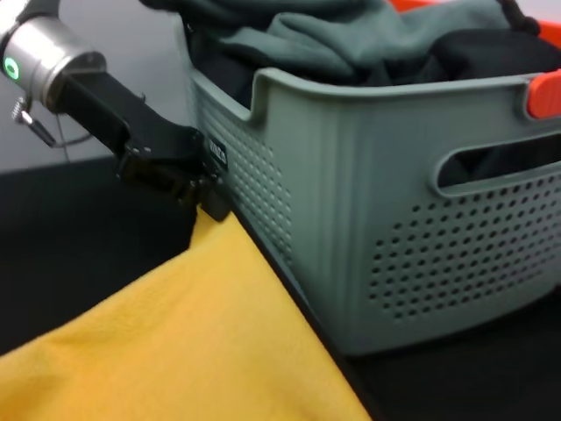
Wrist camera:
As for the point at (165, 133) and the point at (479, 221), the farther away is the point at (165, 133).
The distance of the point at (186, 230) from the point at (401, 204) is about 0.280 metres.
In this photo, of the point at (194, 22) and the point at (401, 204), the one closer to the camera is the point at (401, 204).
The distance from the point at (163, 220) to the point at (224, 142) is 0.166 metres.
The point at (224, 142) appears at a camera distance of 0.421 metres.
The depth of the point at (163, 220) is 0.552 metres.
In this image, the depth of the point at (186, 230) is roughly 0.533 metres.
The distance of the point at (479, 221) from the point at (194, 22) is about 0.322 metres.
